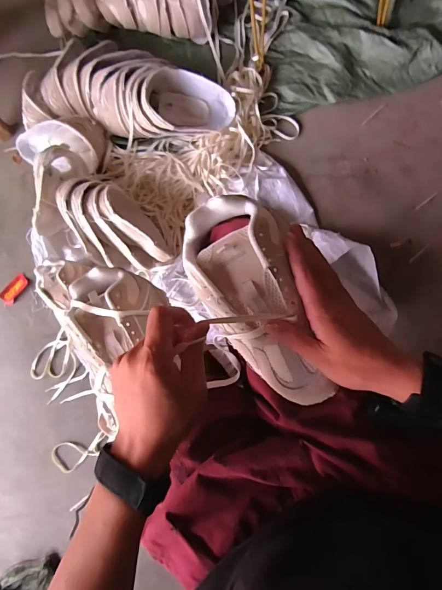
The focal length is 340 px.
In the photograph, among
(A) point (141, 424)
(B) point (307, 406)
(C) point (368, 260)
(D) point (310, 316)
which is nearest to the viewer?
(A) point (141, 424)

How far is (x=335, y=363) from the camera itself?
0.322m

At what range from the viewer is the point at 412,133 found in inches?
34.46

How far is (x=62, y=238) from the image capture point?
3.138 ft

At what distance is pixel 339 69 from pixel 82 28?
0.711m

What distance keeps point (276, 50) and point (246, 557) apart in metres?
1.117

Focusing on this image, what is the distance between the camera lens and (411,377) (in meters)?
0.299

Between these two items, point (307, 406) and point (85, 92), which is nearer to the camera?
point (307, 406)

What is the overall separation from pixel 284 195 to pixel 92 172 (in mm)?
535

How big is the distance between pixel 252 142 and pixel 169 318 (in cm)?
74.8

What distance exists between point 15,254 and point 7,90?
0.556 metres

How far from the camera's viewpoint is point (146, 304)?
446 mm

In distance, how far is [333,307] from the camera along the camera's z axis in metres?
0.337

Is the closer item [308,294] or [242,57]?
[308,294]

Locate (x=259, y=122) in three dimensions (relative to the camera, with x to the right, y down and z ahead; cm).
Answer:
(10.1, -45.5, 90.5)

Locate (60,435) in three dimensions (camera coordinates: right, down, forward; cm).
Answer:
(-42.7, 37.3, 91.1)

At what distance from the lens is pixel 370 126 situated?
88.6 centimetres

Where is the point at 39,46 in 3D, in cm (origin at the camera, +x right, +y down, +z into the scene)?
(-63.0, -85.9, 118.6)

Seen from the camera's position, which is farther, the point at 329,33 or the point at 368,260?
the point at 329,33

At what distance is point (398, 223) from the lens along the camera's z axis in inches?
33.96

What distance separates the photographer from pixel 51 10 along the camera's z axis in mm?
890

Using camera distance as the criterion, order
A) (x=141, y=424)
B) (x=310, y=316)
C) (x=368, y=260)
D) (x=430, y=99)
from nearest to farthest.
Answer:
(x=141, y=424) → (x=310, y=316) → (x=368, y=260) → (x=430, y=99)

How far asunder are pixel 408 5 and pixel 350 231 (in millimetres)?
605
